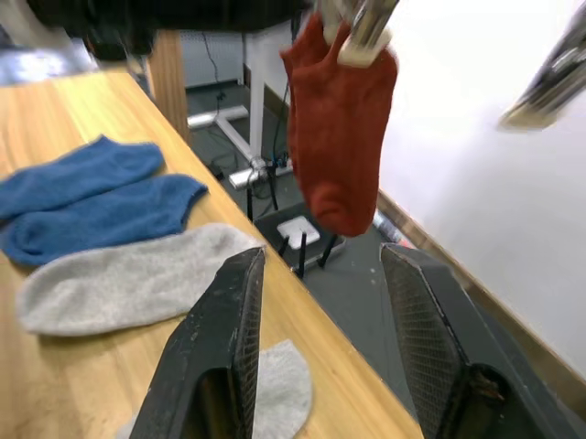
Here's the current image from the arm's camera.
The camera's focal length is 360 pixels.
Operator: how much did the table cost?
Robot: Can't tell from a photo.
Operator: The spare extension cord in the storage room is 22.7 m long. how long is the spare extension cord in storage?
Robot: The spare extension cord is 22.7 m long.
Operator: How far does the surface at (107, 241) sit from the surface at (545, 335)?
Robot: approx 103.5 cm
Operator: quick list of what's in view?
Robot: Blue and grey sock-like cloths on a wooden table, a red cloth held up in the air, black gripper fingers, and some gear on the floor by a white wall.
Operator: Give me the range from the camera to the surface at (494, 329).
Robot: Approximately 6.3 cm.
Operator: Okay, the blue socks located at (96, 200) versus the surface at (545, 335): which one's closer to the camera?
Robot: Going with the blue socks located at (96, 200).
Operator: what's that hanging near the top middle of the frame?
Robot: It's a red piece of fabric that looks like a sock, held up by a gripper.
